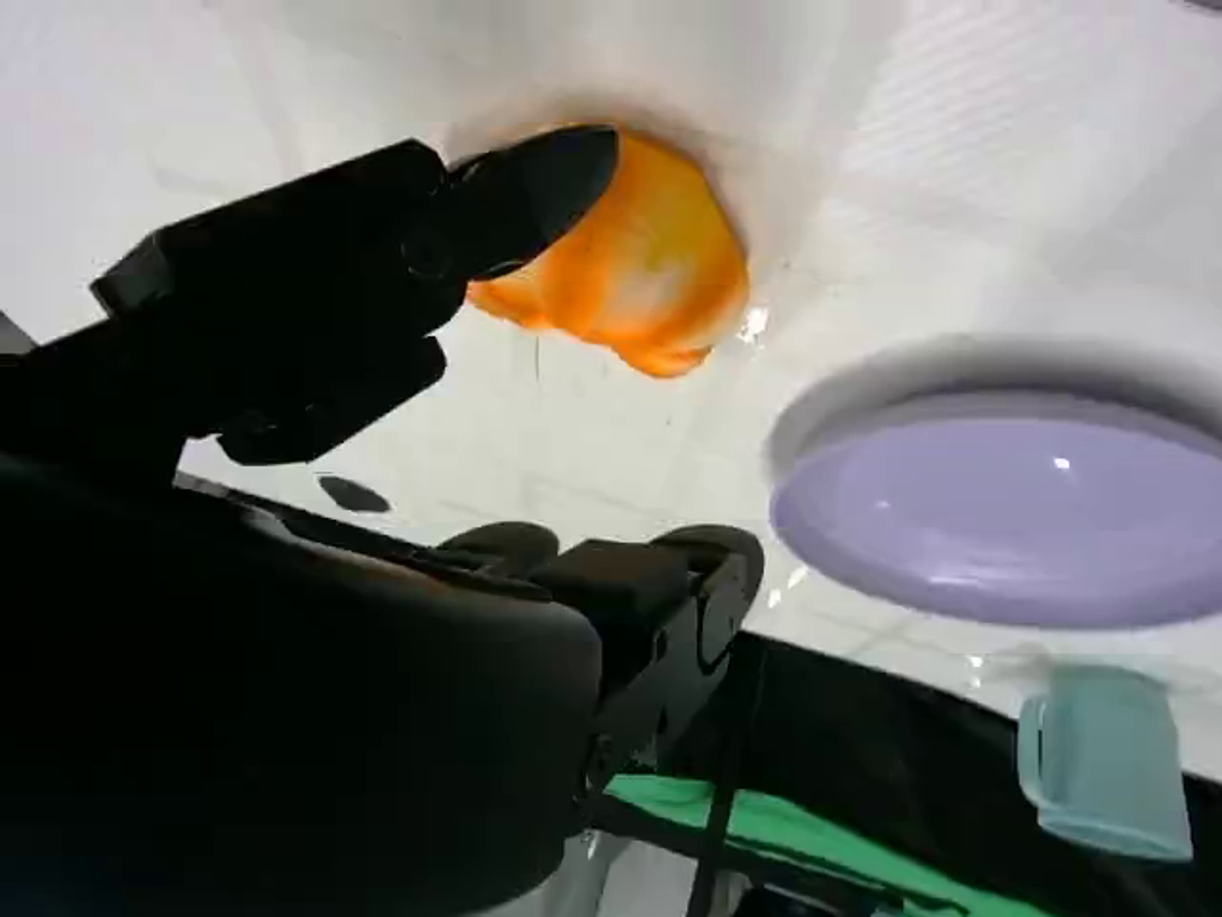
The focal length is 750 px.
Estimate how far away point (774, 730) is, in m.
0.746
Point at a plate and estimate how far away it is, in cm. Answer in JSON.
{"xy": [1012, 509], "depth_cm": 33.3}
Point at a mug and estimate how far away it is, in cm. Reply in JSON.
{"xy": [1108, 765], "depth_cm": 43.8}
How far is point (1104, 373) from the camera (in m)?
0.249
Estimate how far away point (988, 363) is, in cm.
26.0
